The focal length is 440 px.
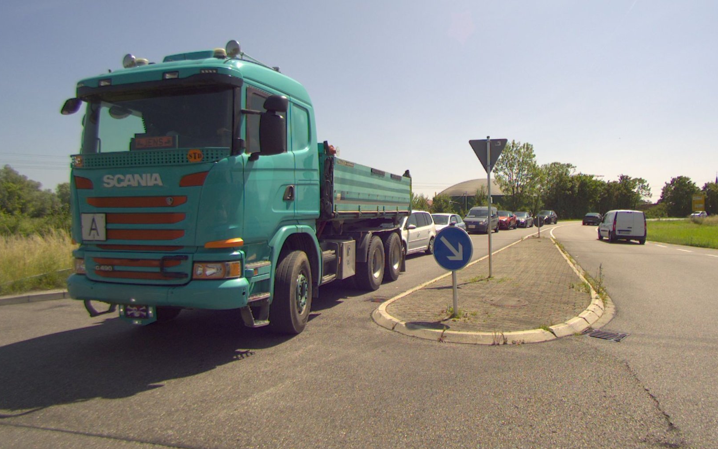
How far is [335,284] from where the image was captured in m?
9.30

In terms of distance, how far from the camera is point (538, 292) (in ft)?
24.3

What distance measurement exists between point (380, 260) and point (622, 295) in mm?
4705

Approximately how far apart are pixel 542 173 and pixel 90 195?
57495 millimetres

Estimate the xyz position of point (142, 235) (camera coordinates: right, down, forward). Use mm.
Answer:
(-2329, 109, 4867)

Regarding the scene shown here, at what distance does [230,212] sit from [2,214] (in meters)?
19.8

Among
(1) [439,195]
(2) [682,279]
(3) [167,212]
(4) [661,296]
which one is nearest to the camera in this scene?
(3) [167,212]

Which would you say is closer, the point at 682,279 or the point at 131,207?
the point at 131,207

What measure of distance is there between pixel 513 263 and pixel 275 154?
26.8ft

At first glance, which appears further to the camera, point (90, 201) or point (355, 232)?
point (355, 232)

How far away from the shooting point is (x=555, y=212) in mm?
66250

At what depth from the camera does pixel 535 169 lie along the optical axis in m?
54.2

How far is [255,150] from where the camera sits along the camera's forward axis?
5.35 metres

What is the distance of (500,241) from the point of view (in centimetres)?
2024

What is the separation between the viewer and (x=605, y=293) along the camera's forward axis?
785 centimetres

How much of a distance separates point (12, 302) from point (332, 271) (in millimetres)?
5698

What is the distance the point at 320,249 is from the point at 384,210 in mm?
3466

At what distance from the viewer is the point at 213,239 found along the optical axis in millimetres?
4624

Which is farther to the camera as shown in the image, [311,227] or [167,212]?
[311,227]

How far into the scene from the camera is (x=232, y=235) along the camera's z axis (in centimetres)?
473

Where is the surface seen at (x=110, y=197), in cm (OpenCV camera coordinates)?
(-274, -29, 499)

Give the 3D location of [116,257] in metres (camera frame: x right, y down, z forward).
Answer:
(-2.67, 0.35, 5.00)

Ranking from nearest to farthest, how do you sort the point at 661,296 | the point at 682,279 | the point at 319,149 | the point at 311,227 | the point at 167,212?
the point at 167,212 → the point at 311,227 → the point at 319,149 → the point at 661,296 → the point at 682,279
